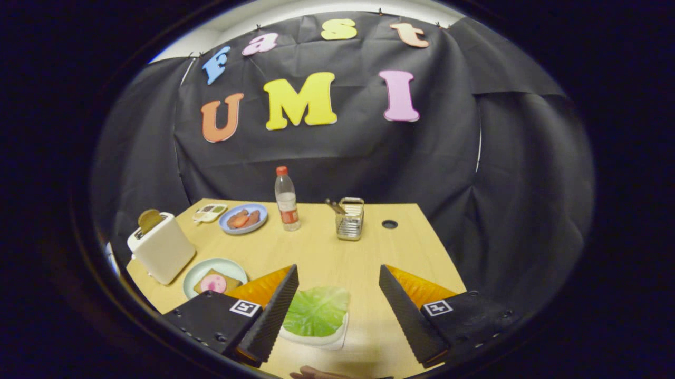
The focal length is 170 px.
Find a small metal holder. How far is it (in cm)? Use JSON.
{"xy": [348, 221], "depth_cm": 46.7}
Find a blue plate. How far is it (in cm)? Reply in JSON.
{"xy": [251, 207], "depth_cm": 64.5}
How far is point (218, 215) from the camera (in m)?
0.578
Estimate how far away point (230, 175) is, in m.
0.784
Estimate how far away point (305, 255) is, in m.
0.410
